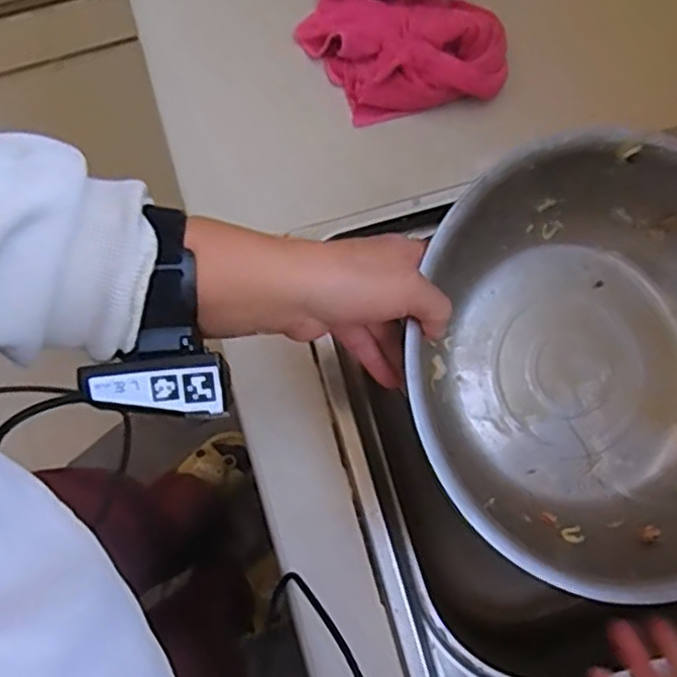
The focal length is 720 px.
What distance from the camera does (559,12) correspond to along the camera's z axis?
658mm

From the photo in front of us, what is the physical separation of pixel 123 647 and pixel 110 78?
135.0cm

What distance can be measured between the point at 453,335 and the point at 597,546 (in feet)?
0.572

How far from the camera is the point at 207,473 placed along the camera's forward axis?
1145 millimetres

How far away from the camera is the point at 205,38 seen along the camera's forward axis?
0.674m

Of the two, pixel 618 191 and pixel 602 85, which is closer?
pixel 618 191

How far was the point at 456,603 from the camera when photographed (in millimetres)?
679

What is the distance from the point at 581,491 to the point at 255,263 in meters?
0.306

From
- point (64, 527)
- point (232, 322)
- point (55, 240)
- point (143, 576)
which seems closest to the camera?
point (64, 527)

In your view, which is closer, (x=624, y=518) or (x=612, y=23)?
(x=624, y=518)

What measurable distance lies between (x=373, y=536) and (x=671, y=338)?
0.886ft

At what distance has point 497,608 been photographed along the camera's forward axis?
65.7 centimetres

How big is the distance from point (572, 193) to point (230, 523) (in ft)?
2.618

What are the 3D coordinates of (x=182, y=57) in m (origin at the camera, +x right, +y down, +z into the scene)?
(-0.144, -0.261, 0.683)

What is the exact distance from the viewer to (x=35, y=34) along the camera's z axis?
1425 mm

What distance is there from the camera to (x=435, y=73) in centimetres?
55.6

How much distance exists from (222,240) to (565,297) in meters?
0.288

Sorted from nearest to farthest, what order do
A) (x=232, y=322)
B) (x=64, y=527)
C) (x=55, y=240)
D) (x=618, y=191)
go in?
(x=64, y=527) < (x=55, y=240) < (x=232, y=322) < (x=618, y=191)

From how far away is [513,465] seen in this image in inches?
20.23

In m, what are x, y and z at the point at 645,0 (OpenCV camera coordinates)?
(0.281, -0.309, 0.645)

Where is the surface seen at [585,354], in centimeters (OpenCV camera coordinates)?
(18.6, 1.2, 52.7)

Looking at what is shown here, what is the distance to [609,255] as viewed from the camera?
537 mm
